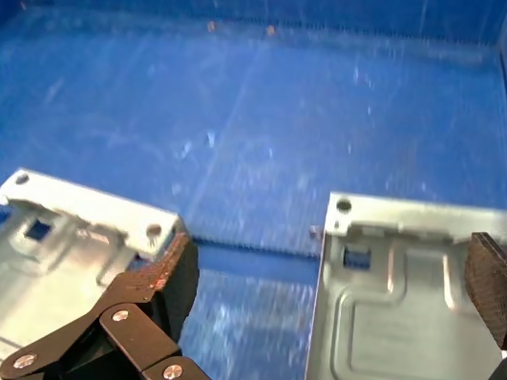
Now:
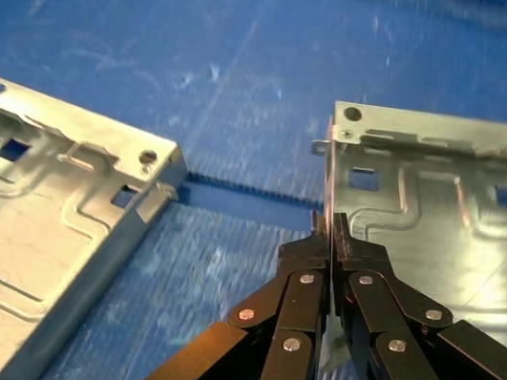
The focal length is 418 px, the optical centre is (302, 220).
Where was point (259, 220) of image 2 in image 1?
[257, 275]
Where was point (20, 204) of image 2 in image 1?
[47, 281]
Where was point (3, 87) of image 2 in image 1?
[27, 177]
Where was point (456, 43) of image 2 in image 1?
[433, 84]
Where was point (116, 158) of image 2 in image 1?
[126, 235]
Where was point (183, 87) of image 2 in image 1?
[184, 155]
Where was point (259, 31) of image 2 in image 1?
[249, 95]
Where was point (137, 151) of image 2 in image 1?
[143, 226]
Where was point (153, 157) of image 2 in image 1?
[157, 230]
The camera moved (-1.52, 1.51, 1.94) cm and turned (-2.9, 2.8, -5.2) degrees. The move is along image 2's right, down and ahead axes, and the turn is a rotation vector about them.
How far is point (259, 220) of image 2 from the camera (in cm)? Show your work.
Same point in image 1: (257, 275)
Lens distortion: small
With the camera's turn undone = (257, 275) rotated by (2.9, -2.8, 5.2) degrees = (233, 249)
Parallax in y = 249 - 220 = 29 px
Pixels from centre = 249 - 220 = 29 px
Depth = (focal length * move down - pixels from centre * move ahead) / parallax = (418 * 1.51 - 29 * 1.94) / 29 = (631.18 - 56.26) / 29 = 574.92 / 29 = 19.8 cm
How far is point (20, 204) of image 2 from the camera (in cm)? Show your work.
Same point in image 1: (47, 281)
Lens distortion: small
With the camera's turn undone = (47, 281) rotated by (2.9, -2.8, 5.2) degrees = (16, 236)
Parallax in y = 236 - 204 = 32 px
Pixels from centre = 236 - 220 = 16 px
Depth = (focal length * move down - pixels from centre * move ahead) / parallax = (418 * 1.51 - 16 * 1.94) / 32 = (631.18 - 31.04) / 32 = 600.14 / 32 = 18.8 cm
